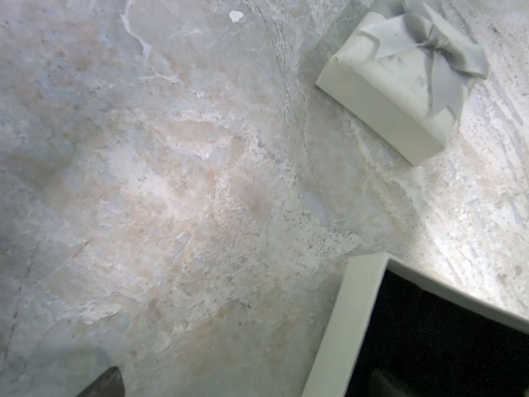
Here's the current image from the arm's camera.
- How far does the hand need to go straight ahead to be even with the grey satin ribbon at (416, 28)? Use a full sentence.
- The axial distance from the jaws to the grey satin ribbon at (416, 28) is 10.3 cm.
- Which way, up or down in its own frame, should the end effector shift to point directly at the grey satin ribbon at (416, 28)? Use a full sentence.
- In the gripper's own frame, the vertical direction toward the grey satin ribbon at (416, 28) is up.
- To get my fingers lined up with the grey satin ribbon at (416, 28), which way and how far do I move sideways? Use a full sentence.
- I need to move sideways to line up with the grey satin ribbon at (416, 28), and the move is 9.0 cm to the right.
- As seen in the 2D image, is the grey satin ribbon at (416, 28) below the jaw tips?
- No.
